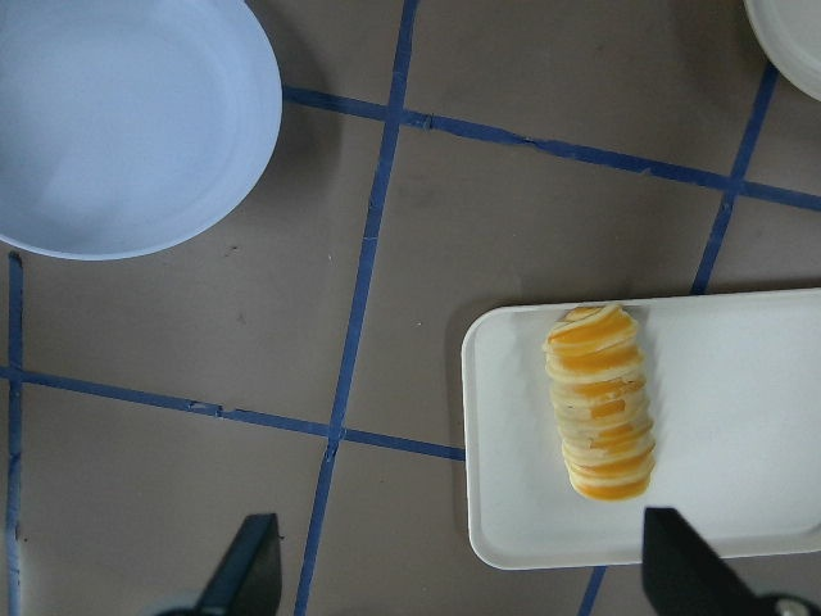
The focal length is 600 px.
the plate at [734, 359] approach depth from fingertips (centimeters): 27.8
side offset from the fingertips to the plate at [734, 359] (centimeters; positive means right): 22.2
